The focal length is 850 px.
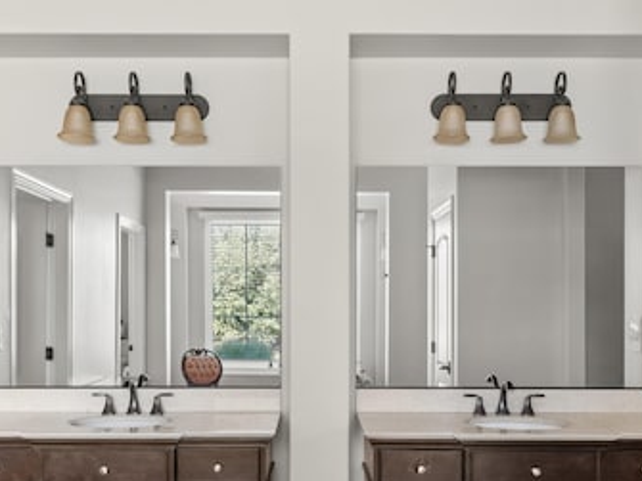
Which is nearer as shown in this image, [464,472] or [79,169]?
[464,472]

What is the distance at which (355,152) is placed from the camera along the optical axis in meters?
3.63

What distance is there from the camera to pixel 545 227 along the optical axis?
360 centimetres

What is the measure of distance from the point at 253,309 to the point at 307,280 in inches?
16.3

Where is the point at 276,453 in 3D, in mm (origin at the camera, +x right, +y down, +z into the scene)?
(-184, 888, 3510)

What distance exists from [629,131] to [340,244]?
1354mm

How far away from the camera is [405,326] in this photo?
11.7ft

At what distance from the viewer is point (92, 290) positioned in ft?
12.0

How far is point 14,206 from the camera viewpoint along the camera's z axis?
368 centimetres

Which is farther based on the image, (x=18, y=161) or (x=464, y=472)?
(x=18, y=161)

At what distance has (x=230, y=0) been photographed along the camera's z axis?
3.39m

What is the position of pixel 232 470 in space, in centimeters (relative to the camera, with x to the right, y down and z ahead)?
(-31, 82, 300)

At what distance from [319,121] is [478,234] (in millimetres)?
842

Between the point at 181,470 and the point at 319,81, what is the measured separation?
1.57 metres

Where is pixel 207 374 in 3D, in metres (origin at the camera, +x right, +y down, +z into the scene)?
(-0.48, 0.57, 3.62)

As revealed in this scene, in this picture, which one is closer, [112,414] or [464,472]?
[464,472]

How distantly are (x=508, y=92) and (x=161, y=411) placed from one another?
1.97 metres

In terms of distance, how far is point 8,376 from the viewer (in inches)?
143

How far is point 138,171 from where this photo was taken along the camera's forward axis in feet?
12.0

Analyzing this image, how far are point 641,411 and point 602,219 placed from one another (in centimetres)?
83

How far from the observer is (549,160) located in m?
3.62
